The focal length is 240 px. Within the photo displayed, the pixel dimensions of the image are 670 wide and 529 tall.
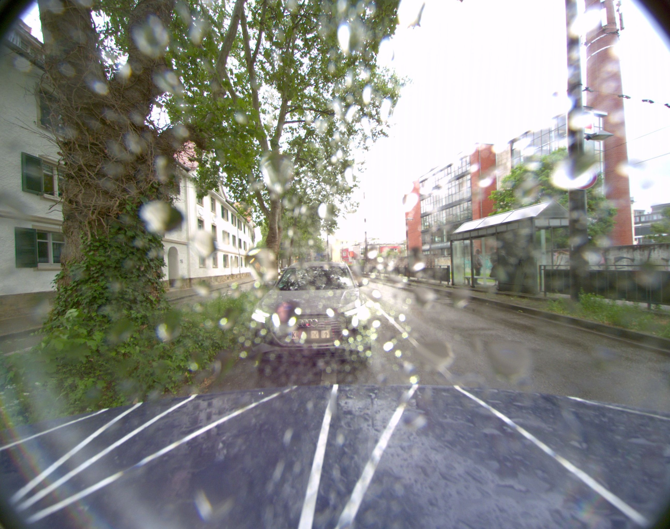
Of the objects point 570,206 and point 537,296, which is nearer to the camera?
point 537,296

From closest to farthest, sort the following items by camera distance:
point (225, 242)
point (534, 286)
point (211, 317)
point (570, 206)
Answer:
point (211, 317) → point (534, 286) → point (570, 206) → point (225, 242)

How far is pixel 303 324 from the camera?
10.2 feet

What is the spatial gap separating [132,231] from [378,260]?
162 ft

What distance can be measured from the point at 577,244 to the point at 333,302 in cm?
3135

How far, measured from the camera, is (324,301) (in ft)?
12.6

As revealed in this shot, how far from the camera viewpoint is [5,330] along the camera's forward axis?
7.26 metres

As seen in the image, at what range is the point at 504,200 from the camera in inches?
1056

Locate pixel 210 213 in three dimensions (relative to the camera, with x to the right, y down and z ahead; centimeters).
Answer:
(-1308, -559, 2444)

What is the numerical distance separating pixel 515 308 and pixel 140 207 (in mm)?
9271

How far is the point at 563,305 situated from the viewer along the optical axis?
6560 mm

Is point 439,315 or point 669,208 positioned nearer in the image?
point 439,315

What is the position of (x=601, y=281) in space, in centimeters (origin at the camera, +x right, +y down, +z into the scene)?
(673, 37, 596)

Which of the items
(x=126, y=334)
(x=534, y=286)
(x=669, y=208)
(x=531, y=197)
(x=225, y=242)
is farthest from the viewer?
(x=669, y=208)

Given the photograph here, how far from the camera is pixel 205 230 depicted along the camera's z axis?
2315 cm

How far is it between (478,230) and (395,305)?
16.9 ft

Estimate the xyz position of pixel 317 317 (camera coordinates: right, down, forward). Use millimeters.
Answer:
(-251, 676, 3132)

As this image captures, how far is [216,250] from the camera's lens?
84.0 feet

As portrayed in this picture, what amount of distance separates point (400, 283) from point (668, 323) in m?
13.0

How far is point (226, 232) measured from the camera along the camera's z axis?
30047 mm

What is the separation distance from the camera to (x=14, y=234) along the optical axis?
874 cm

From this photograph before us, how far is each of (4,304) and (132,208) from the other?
1078 centimetres

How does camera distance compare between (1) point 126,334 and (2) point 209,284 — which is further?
(2) point 209,284
